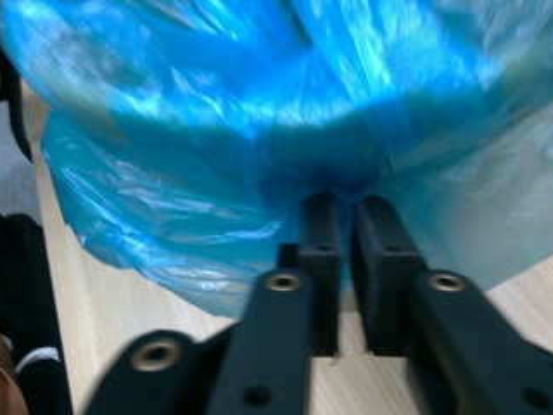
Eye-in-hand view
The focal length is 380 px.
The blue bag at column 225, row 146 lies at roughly 8.9 cm from the camera.
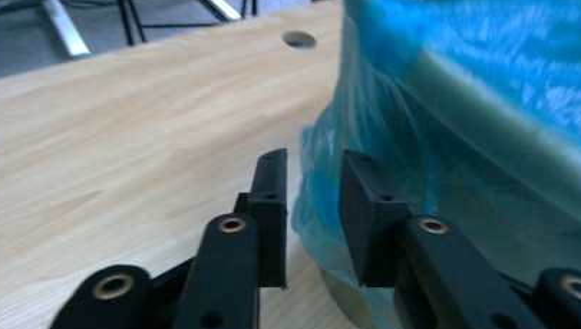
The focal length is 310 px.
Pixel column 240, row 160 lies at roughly 30.1 cm from the camera.
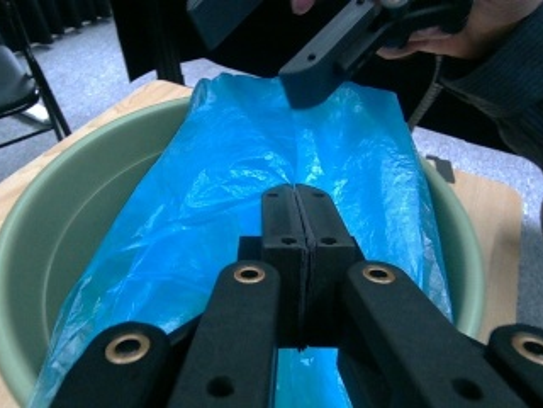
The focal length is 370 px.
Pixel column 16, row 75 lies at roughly 98.0 cm from the camera.
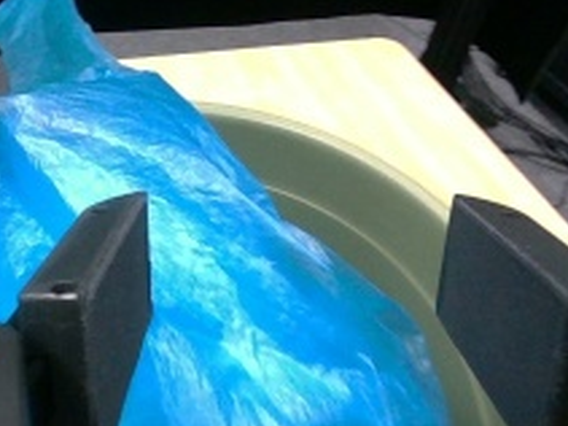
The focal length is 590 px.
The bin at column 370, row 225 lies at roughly 23.2 cm from the camera.
